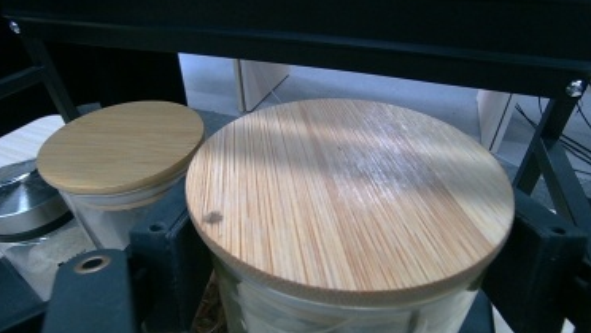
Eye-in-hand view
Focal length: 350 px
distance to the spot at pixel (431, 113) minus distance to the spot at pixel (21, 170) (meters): 1.593
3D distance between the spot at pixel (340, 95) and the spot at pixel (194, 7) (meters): 1.814
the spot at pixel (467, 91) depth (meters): 2.012
